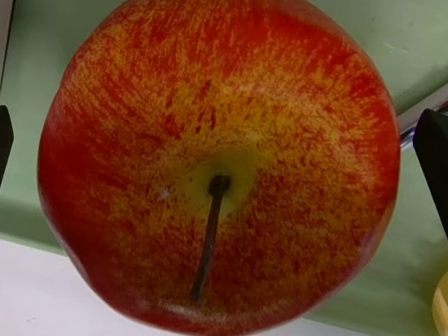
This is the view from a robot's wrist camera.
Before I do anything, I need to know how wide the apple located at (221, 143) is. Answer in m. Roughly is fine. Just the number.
0.07
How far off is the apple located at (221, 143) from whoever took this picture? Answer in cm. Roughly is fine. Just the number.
9
